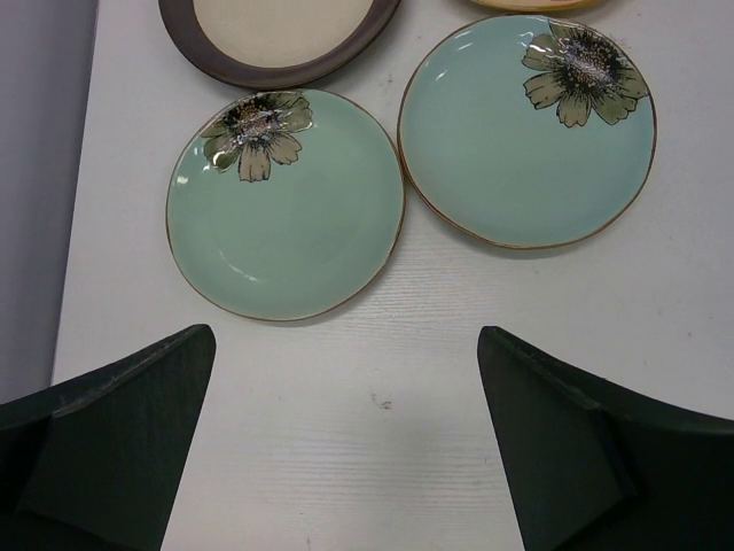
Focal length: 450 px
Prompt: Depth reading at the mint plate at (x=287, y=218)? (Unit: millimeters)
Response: 373 mm.

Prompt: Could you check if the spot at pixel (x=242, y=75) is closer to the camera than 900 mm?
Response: Yes.

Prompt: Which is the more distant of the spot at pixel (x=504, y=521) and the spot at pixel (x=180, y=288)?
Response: The spot at pixel (x=180, y=288).

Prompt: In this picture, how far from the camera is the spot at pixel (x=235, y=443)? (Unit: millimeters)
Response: 353 mm.

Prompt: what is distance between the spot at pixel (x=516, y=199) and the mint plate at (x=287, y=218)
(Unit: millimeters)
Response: 187 mm.

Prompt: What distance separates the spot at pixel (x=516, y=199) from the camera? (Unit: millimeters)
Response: 357 mm.

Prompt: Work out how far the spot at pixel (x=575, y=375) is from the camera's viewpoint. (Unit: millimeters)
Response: 97 mm.

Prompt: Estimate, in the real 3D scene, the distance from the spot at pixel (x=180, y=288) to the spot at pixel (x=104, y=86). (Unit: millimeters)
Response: 217 mm.

